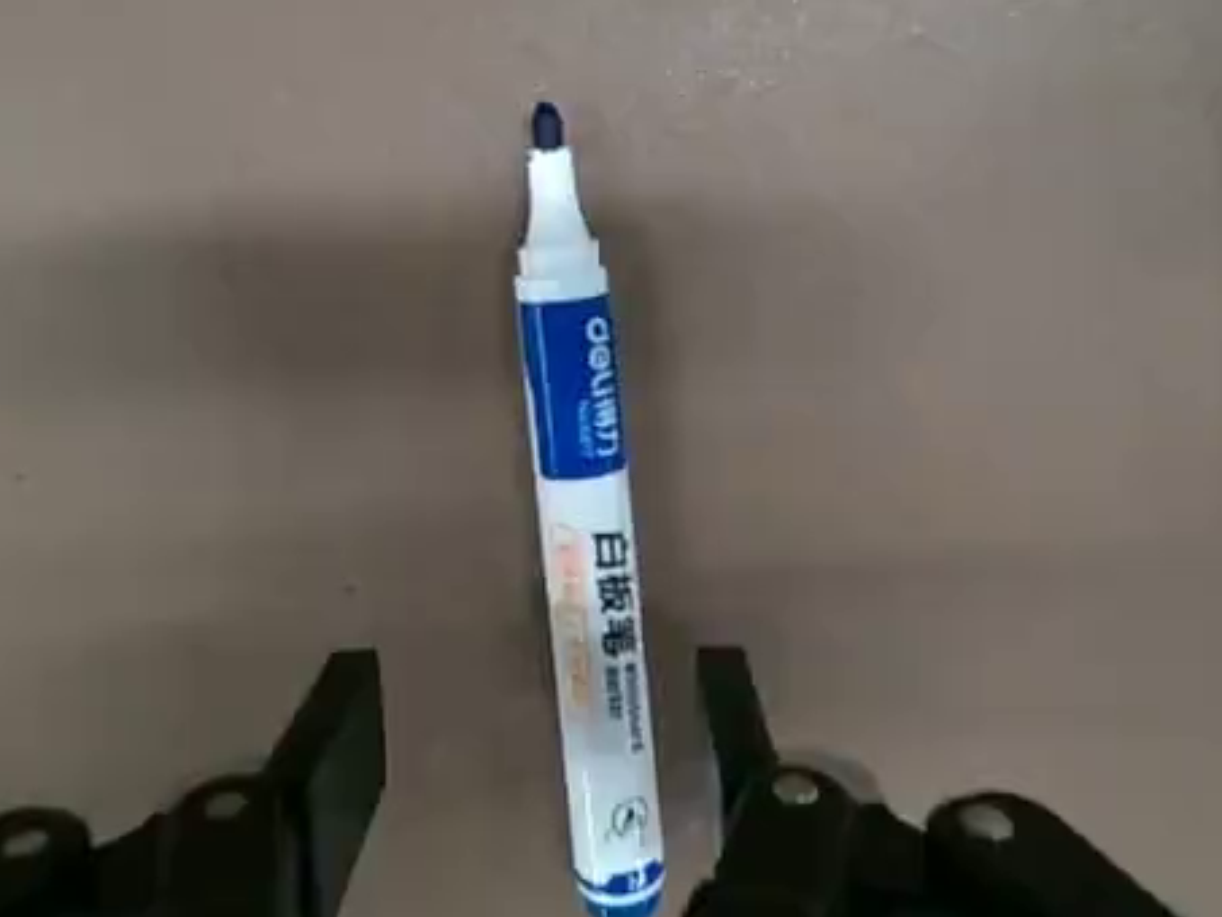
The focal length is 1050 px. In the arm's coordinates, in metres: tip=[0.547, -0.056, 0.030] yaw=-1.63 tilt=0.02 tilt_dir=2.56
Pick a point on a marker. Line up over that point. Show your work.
Marker: pixel (559, 284)
Spot straight below the gripper: (550, 648)
Offset right in the image: about 0.002 m
Offset up in the image: about 0.059 m
Image right, in the arm's axes = (cos(yaw), sin(yaw)) = (cos(-1.63), sin(-1.63)) = (-0.059, -0.998)
Image up, in the arm's axes = (-sin(yaw), cos(yaw)) = (0.998, -0.059)
Move = offset right * image right + offset up * image up = 0.002 * (-0.059, -0.998) + 0.059 * (0.998, -0.059) = (0.059, -0.005) m
New position = tip + move = (0.547, -0.056) + (0.059, -0.005) = (0.606, -0.061) m
Length of the move = sqrt(0.059^2 + (-0.005)^2) = 0.059 m
Lined up to begin with (within 0.02 m)? 0.059 >= 0.02, so no
